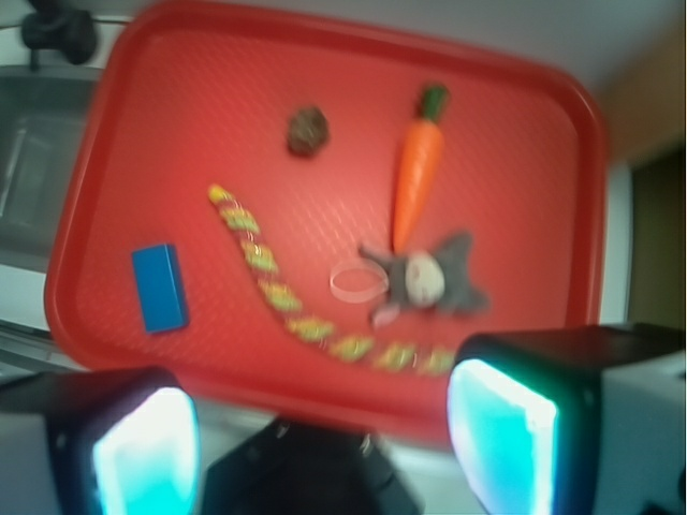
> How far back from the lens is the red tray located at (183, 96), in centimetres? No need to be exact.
28 centimetres.
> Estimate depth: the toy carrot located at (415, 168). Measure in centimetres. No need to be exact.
27 centimetres.
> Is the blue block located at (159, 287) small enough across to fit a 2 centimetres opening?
No.
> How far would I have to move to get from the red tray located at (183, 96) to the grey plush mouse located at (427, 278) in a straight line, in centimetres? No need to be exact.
24 centimetres.
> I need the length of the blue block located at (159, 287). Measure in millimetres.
63 millimetres.
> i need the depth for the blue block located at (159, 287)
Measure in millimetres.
259 millimetres.
